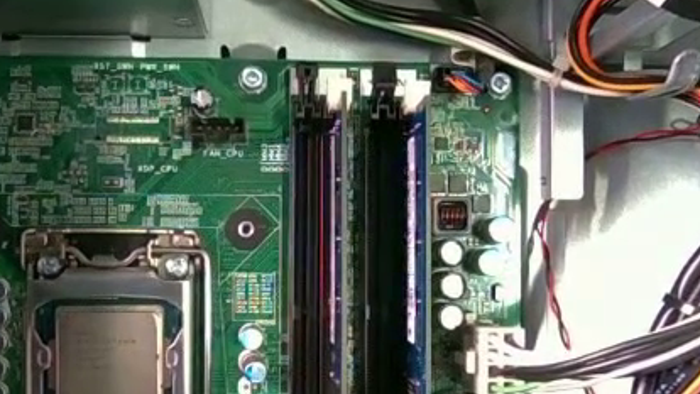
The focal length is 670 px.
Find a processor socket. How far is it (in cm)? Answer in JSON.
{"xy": [112, 366], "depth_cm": 18.6}
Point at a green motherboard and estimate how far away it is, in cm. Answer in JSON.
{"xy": [21, 127], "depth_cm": 19.1}
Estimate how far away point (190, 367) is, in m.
0.188
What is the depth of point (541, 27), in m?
0.208
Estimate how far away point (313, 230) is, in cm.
19.1
